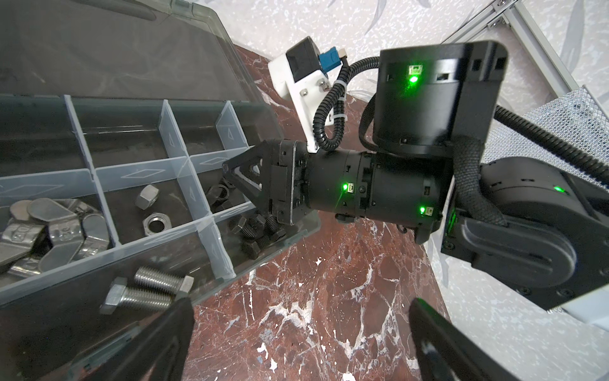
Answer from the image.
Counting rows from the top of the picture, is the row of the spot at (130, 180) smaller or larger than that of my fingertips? smaller
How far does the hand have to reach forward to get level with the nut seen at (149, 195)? approx. 13.0 cm
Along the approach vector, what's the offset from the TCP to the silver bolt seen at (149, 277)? approx. 8.4 cm
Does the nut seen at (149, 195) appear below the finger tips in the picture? no
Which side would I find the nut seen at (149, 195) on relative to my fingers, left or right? left
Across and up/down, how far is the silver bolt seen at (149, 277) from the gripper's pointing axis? 14.2 cm to the left and 7.0 cm down
